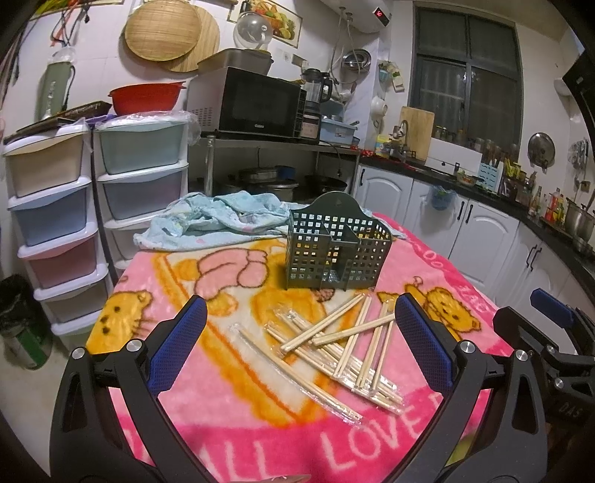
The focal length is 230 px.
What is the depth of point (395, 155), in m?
1.77
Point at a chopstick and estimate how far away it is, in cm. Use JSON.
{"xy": [335, 314], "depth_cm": 33.8}
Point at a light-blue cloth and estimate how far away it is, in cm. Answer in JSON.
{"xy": [197, 222], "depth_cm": 49.4}
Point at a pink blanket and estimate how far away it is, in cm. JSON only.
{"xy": [248, 425], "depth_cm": 17.0}
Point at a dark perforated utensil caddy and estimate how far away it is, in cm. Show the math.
Location: (337, 247)
Edge pixels: (337, 287), (340, 192)
Apparent size = √((340 − 337)² + (287 − 192)²) = 95 px
True size ≈ 17.4 cm
Depth = focal length × true size ÷ apparent size = 230 × 17.4 ÷ 95 = 42.1 cm
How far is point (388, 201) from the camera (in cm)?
153.4
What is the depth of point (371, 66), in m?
1.50
